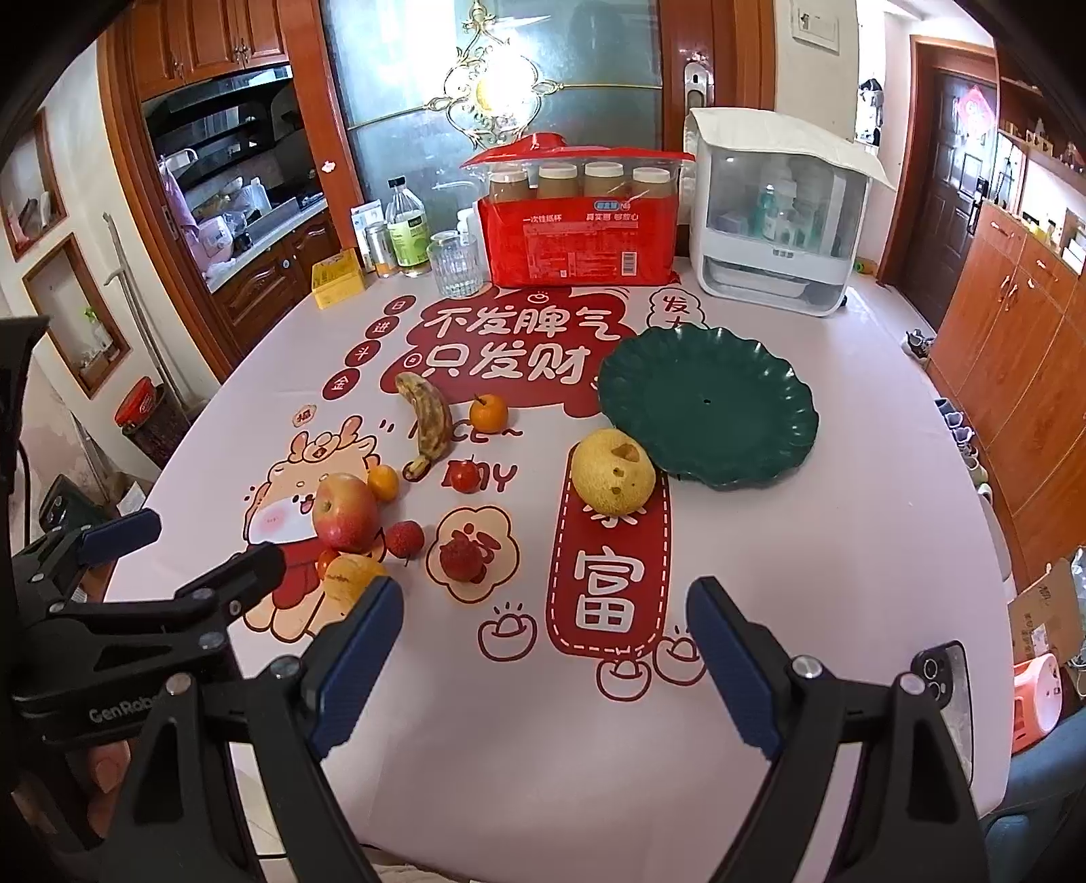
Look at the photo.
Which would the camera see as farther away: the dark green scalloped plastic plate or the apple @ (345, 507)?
dark green scalloped plastic plate
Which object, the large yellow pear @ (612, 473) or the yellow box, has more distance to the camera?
yellow box
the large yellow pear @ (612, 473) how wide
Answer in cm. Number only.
7.1
